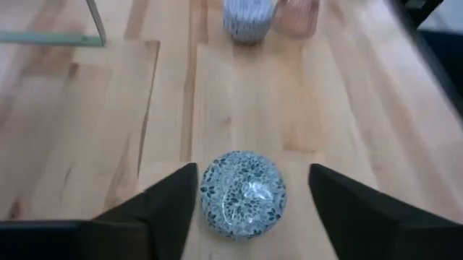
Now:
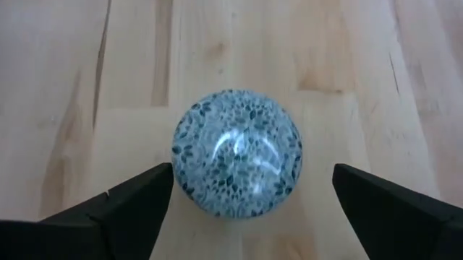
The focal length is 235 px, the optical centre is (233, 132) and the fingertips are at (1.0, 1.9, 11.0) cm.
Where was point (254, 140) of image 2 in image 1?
[254, 183]
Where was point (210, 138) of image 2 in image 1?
[226, 181]
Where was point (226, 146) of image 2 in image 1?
[236, 187]
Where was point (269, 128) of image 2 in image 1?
[263, 175]
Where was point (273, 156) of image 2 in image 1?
[267, 194]
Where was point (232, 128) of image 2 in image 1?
[240, 175]
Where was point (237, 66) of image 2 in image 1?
[240, 133]
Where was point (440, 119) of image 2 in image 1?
[387, 171]
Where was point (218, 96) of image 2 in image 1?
[230, 154]
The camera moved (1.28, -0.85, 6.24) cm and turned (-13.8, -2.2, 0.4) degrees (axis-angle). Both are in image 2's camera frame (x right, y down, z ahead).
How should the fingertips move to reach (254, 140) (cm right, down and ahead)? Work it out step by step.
Match in image 1: (254, 183)
Lens distortion: small
Corrected for the turn = (254, 183) rotated by (13.8, 2.2, -0.4) degrees = (263, 126)
Parallax in y = 126 - 140 = -14 px
Pixels from centre = 126 - 132 = -6 px
Depth = (focal length × move down - pixels from centre × move ahead) / parallax = (235 × (-0.85) - (-6) × 6.24) / (-14) = (-199.75 - (-37.44)) / (-14) = -162.31 / (-14) = 11.6 cm
Right of the camera = (x - centre x) × depth / focal length = (254 - 233) × 11.6 / 235 = 1.0 cm
Down from the camera = (y - centre y) × depth / focal length = (140 - 132) × 11.6 / 235 = 0.4 cm
From the fingertips = (right, down, depth) - fingertips = (1.0, 0.4, 11.6) - (1.0, 1.9, 11.0) = (0.0, -1.5, 0.6) cm
If I closed now, would that point be between the fingertips? maybe
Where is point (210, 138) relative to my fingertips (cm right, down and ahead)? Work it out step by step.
Match in image 1: (226, 181)
Lens distortion: small
Corrected for the turn = (226, 181) rotated by (13.8, 2.2, -0.4) degrees = (235, 124)
Parallax in x = 235 - 210 = 25 px
Pixels from centre = 235 - 233 = 2 px
Depth = (focal length × move right - pixels from centre × move ahead) / parallax = (235 × 1.28 - 2 × 6.24) / 25 = (300.8 - 12.48) / 25 = 288.32 / 25 = 11.5 cm
Right of the camera = (x - centre x) × depth / focal length = (210 - 233) × 11.5 / 235 = -1.1 cm
Down from the camera = (y - centre y) × depth / focal length = (138 - 132) × 11.5 / 235 = 0.3 cm
From the fingertips = (right, down, depth) - fingertips = (-1.1, 0.3, 11.5) - (1.0, 1.9, 11.0) = (-2.1, -1.6, 0.5) cm
If I closed now, would that point be between the fingertips? maybe
